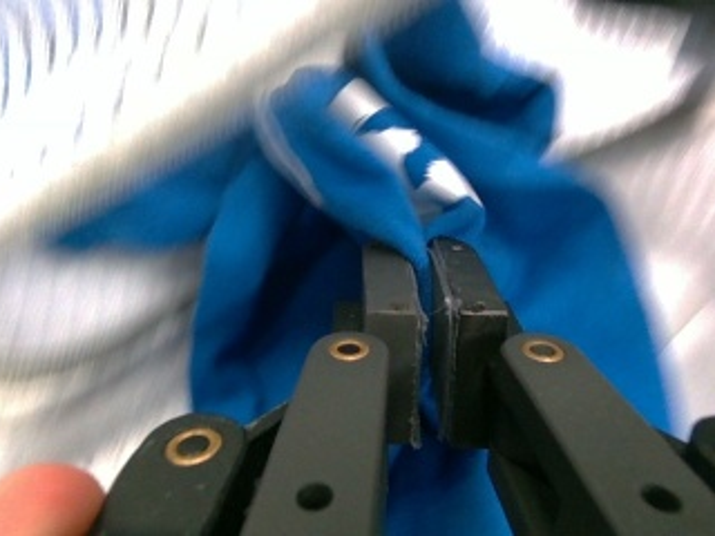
Taking the spot at (284, 336) as the reference, the spot at (546, 211) is farther away by 2.9 cm.
From the viewpoint of this photo, the blue cloth seen at (273, 278) is 12.6 cm away.
The z-distance from the camera to the spot at (573, 320) is 14.4 cm.
Of the spot at (21, 25) and the spot at (624, 329), the more distant from the viewpoint is the spot at (21, 25).
